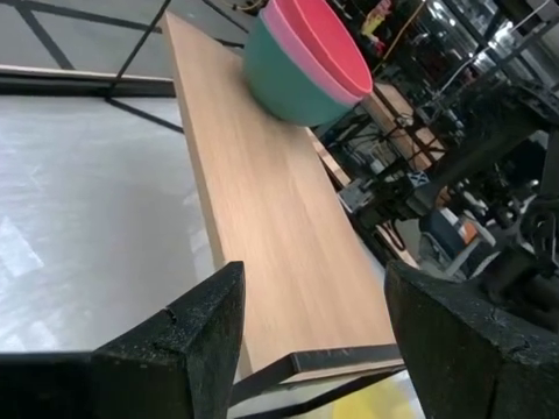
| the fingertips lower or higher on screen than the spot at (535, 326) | higher |
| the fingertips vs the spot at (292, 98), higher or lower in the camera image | lower |
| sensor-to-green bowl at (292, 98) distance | 0.41 meters |
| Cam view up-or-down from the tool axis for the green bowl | up |
